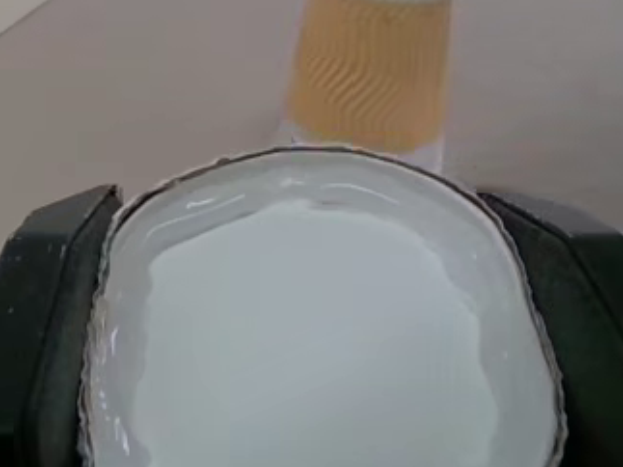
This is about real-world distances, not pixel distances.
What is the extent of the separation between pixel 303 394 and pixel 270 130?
26.0 cm

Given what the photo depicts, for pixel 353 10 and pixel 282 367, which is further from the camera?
pixel 353 10

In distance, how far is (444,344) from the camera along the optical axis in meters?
0.075

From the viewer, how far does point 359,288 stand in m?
0.080

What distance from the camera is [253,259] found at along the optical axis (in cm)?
8.3

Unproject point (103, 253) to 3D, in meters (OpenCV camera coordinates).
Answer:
(-0.022, 0.002, 0.080)

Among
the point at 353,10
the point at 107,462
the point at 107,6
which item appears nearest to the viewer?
the point at 107,462

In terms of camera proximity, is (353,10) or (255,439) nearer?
(255,439)

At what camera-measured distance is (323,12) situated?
26.9 cm

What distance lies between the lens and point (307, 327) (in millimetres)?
77

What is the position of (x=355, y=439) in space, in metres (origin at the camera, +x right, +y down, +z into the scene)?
(0.004, 0.018, 0.068)

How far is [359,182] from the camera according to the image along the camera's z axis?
9.0 centimetres

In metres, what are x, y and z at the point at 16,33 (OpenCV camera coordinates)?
(-0.157, -0.106, 0.385)

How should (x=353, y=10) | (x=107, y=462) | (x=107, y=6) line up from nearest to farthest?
(x=107, y=462) → (x=353, y=10) → (x=107, y=6)

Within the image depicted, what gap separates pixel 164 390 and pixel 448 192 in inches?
1.54

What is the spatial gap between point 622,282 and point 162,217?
47 millimetres

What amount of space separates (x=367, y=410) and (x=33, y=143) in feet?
0.872

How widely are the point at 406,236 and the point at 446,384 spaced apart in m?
0.019

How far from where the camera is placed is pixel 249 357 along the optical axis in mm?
73

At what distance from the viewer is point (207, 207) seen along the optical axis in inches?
3.43

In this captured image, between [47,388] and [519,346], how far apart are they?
1.68 inches

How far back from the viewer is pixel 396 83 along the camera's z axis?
0.270 metres

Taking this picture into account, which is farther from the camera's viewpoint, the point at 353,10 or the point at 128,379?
the point at 353,10
